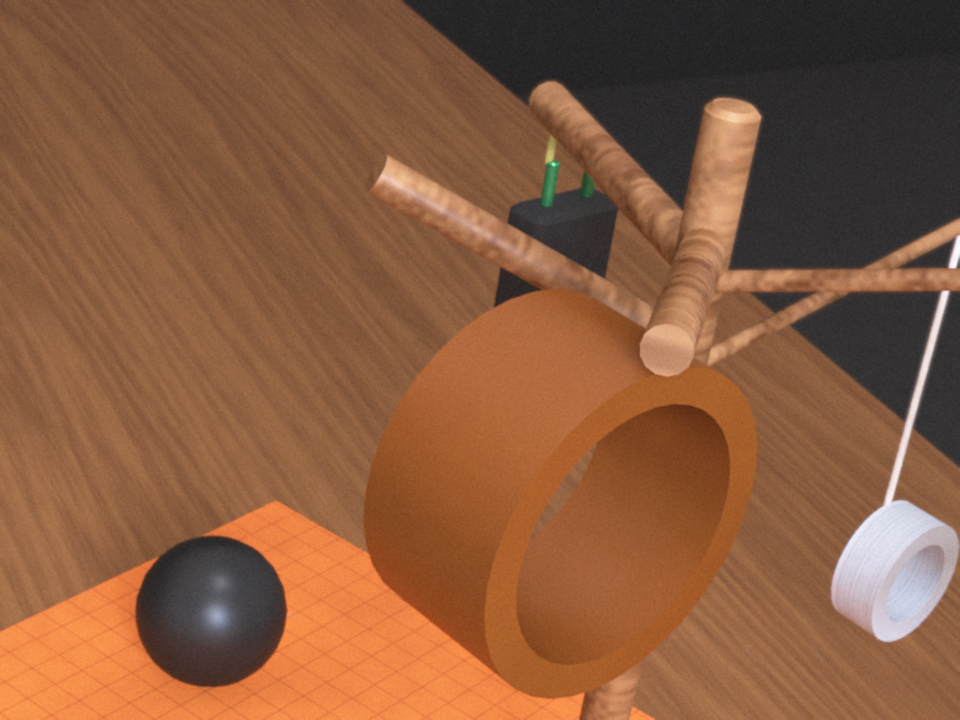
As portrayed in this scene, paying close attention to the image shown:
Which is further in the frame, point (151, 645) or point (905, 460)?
point (905, 460)

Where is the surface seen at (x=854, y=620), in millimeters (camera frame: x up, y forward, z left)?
(-94, 737, -135)

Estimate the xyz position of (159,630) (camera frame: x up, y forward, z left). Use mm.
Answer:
(-99, 748, 117)

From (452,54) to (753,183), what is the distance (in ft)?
6.160

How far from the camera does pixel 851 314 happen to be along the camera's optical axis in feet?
9.486

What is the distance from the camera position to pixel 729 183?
0.574 meters

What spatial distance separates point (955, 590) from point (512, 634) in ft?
1.498

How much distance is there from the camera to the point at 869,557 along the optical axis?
0.723 meters

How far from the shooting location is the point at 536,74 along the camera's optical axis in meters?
3.506

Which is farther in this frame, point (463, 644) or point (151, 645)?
point (151, 645)

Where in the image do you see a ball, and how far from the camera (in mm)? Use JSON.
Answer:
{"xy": [211, 611], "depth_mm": 743}

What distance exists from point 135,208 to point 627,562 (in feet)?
2.136

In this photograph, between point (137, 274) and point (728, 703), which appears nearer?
point (728, 703)

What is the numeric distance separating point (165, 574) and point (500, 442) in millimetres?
288

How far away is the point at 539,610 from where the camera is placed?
1.831 ft

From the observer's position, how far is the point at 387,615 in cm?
83.5

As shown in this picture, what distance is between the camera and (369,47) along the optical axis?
146.1cm

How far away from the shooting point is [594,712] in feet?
2.162
